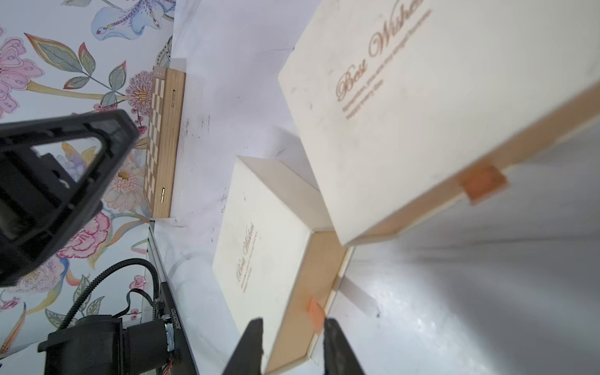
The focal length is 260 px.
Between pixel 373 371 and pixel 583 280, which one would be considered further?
pixel 373 371

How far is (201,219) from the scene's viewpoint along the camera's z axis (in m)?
0.34

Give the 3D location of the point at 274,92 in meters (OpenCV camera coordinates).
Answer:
(-0.020, -0.070, 0.209)

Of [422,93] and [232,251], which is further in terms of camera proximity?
[232,251]

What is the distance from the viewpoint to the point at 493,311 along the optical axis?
0.09 meters

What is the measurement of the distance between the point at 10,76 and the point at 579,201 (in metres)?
0.71

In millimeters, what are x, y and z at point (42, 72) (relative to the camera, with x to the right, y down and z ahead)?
(-467, -193, 460)

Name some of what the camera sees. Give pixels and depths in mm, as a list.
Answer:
- jewelry box (261, 246): 140 mm

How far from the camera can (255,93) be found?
233 millimetres

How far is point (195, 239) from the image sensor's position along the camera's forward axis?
0.35 metres

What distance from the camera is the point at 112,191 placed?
574 mm

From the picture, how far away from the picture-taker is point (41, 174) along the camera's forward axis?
127mm

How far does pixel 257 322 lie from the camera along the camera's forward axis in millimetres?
90

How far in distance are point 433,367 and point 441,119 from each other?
0.09 metres

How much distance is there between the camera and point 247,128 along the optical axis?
243mm

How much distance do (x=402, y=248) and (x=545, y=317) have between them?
0.05 meters

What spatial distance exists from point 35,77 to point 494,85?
673mm

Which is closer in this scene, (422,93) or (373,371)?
(422,93)
